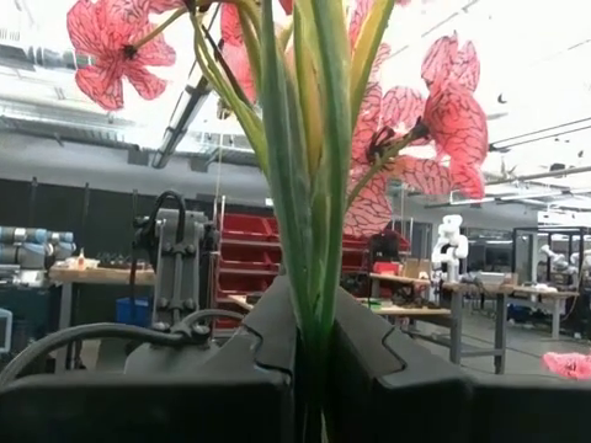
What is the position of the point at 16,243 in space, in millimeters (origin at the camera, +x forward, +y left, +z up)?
(2007, 1500, -116)

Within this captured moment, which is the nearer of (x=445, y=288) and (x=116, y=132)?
(x=445, y=288)

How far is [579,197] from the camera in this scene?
554.4 cm

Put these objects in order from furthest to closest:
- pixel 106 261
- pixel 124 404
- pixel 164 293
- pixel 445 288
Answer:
pixel 445 288, pixel 106 261, pixel 164 293, pixel 124 404

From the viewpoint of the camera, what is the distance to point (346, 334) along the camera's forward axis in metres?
0.074

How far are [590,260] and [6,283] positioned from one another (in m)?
6.490

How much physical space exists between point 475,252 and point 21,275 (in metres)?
4.937

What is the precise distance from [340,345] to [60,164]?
5.233 m

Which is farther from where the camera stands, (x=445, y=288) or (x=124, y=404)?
(x=445, y=288)

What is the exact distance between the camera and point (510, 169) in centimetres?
525.0

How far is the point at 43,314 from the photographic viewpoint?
6.578 ft

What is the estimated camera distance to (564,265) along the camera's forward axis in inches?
215.41

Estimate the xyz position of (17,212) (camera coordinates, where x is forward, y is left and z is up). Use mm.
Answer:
(3631, 2700, 91)

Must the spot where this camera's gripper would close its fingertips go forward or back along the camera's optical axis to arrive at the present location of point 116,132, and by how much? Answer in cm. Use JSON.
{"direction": "forward", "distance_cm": 447.0}

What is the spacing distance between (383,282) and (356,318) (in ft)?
13.929

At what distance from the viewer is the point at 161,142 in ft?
15.377

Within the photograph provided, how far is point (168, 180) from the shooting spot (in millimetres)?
4660

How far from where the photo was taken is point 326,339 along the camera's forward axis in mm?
80

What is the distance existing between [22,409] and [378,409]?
4.5cm

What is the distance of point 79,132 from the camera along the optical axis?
177.64 inches

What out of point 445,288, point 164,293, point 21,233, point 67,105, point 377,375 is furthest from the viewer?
point 67,105

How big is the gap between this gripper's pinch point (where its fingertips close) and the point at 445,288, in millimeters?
3668

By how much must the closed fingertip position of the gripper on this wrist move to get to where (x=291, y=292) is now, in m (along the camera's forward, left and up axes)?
(-0.023, 0.003, 0.004)

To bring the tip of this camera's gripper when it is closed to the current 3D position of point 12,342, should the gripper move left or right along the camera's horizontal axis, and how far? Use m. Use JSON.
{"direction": "left", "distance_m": 1.466}

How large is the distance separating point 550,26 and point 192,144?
12.071 ft

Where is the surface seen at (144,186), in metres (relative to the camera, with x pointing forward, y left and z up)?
(4.583, 1.796, 0.417)

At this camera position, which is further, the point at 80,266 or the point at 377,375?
the point at 80,266
